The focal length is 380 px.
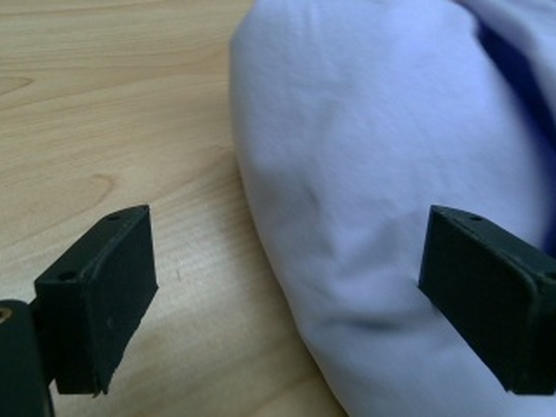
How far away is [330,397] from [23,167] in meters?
0.137

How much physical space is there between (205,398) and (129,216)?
0.063 metres

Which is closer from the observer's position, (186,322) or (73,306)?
(73,306)

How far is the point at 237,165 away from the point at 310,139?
0.133 ft

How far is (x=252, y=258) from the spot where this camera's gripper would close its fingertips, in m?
0.031

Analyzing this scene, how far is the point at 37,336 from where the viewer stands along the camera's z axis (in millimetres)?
61

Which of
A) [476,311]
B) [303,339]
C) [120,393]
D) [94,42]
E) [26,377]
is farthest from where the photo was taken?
[94,42]

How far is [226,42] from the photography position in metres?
0.206

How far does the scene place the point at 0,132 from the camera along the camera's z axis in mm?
140

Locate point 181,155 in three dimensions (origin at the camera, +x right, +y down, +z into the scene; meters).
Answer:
(-0.041, -0.022, 0.157)

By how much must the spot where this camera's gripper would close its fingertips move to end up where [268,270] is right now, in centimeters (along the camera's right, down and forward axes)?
(-0.5, 1.5, 2.7)

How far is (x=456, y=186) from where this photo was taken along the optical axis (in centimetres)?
12.1

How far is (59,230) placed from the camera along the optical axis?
12.6 cm

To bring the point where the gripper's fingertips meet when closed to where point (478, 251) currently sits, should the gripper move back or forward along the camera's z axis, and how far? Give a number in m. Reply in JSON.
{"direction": "back", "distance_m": 0.033}

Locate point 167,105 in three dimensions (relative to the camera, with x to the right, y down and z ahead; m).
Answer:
(-0.051, -0.048, 0.170)

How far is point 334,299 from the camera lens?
0.124 metres

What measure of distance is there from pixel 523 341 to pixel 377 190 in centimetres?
5.9

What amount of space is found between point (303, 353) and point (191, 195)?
72mm

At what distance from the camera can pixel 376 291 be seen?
0.107 m

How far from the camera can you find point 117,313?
7.3 centimetres

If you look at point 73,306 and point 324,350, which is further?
point 324,350

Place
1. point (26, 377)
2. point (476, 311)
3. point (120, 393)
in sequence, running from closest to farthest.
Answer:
1. point (26, 377)
2. point (476, 311)
3. point (120, 393)

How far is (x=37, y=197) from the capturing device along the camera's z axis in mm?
130

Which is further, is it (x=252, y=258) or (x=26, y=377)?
(x=252, y=258)

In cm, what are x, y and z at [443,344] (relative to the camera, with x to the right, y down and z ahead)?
(4.4, 3.6, 10.3)

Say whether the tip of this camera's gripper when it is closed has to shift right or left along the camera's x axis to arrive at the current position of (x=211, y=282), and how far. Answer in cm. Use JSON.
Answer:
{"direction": "left", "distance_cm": 2.5}

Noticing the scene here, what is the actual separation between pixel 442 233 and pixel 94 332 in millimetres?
78
